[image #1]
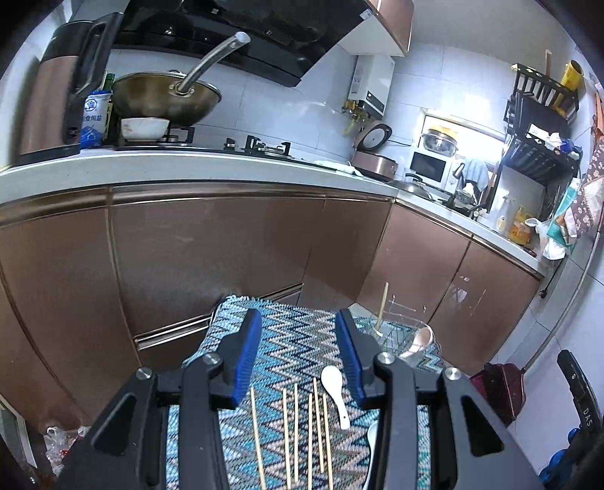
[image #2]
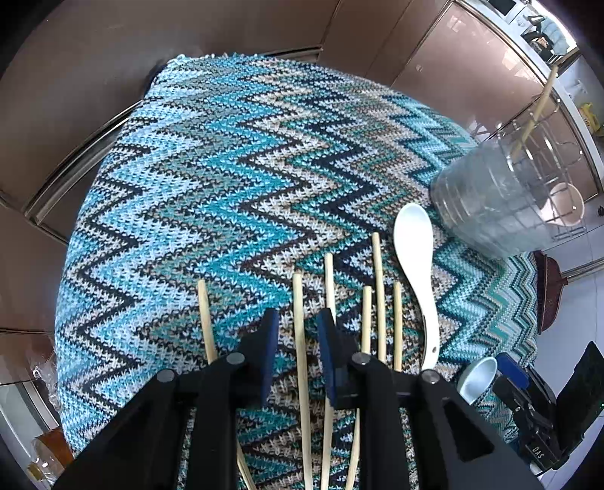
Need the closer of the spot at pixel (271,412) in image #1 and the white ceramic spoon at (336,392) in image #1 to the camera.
The spot at pixel (271,412) in image #1
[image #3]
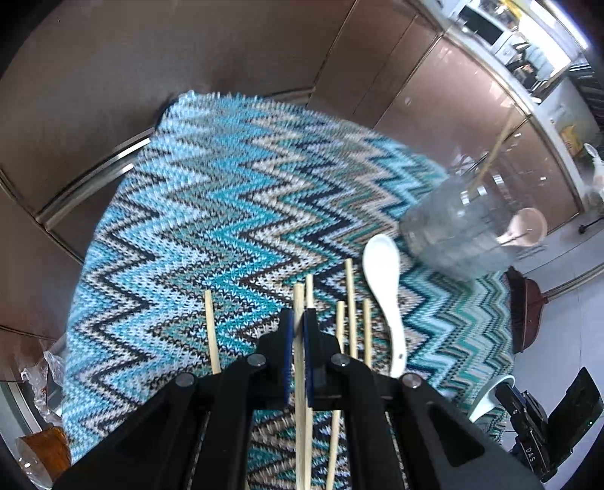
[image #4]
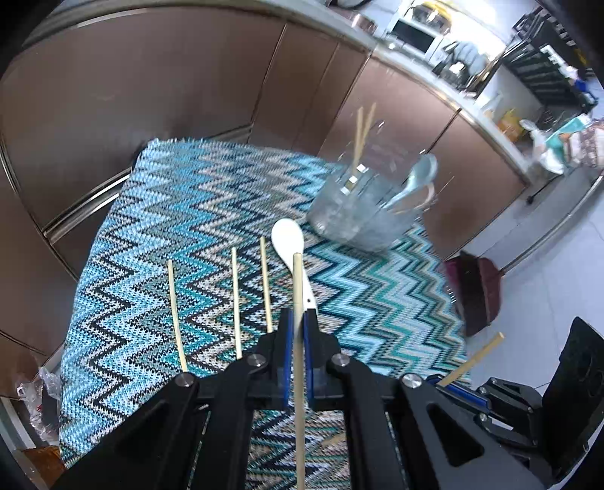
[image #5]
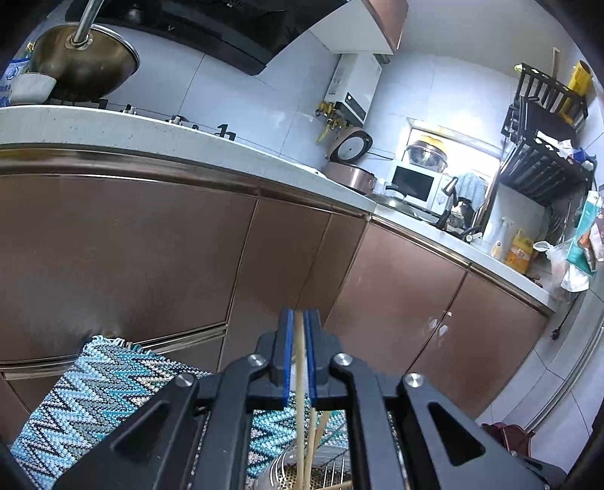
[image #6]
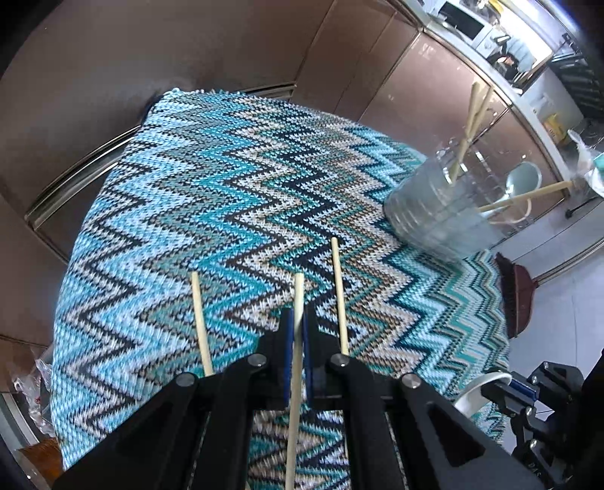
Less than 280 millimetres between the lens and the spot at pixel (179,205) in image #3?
Yes
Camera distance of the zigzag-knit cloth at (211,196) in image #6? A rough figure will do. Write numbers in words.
One hundred eighty-nine millimetres
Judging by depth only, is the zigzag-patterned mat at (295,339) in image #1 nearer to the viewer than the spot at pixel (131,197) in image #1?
No
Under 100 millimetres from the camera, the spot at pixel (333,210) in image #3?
No
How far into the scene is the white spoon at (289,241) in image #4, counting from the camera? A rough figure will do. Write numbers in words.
Three hundred four millimetres
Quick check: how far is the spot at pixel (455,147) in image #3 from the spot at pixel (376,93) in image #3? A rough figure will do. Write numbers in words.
Four hundred six millimetres
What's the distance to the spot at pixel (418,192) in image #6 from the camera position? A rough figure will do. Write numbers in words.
Two hundred millimetres
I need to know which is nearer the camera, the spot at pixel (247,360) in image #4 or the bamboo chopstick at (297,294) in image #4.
The spot at pixel (247,360) in image #4
